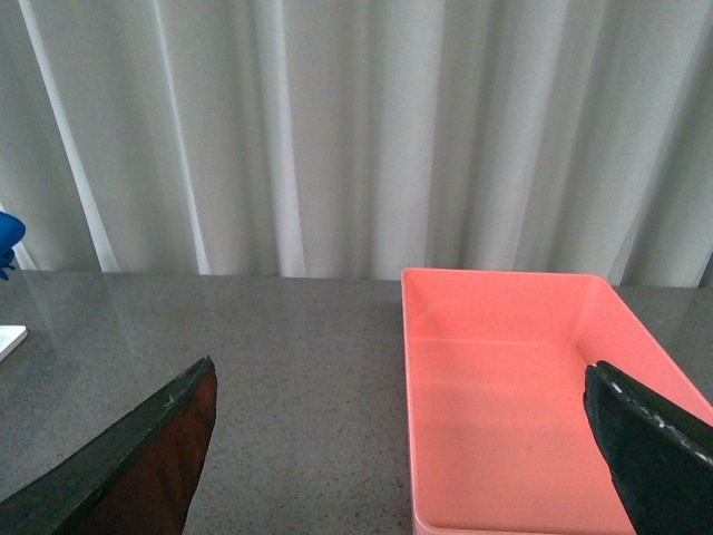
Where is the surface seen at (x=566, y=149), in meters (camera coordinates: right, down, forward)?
(0.305, -0.179, 0.640)

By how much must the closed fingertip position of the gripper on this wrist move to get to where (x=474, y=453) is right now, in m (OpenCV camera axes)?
(0.108, 0.155, 0.335)

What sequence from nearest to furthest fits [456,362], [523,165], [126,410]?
[126,410] → [456,362] → [523,165]

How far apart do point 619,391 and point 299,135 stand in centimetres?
58.6

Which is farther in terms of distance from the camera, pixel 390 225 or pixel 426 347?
pixel 390 225

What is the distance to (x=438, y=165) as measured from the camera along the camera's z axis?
64.3 centimetres

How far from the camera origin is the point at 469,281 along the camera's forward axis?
1.835 feet

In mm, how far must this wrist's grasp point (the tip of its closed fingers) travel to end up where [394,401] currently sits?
417

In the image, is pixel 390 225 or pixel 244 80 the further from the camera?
pixel 390 225

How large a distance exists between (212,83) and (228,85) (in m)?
0.02

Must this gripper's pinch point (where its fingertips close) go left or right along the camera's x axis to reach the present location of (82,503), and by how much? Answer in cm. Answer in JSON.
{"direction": "left", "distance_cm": 4.6}

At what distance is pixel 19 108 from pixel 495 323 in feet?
2.44

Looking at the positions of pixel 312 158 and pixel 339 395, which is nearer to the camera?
pixel 339 395

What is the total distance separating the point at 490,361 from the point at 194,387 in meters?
0.51

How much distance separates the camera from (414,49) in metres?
0.56

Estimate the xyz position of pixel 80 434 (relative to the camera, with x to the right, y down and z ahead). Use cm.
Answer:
(-28.7, 16.7, 45.6)

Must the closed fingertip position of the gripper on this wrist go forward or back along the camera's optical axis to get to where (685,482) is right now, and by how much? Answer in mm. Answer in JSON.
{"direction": "back", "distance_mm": 29}

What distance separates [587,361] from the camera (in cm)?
54.9

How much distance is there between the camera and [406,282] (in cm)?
56.3

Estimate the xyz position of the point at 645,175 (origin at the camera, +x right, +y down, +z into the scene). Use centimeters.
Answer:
(40.4, -13.7, 61.5)

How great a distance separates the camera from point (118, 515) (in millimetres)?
68

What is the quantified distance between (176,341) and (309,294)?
207 mm

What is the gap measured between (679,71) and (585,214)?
0.706ft

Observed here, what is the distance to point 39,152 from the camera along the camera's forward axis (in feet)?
2.22

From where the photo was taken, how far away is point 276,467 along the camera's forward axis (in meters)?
0.42

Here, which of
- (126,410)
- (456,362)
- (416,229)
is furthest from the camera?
(416,229)

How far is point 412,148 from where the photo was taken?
2.065ft
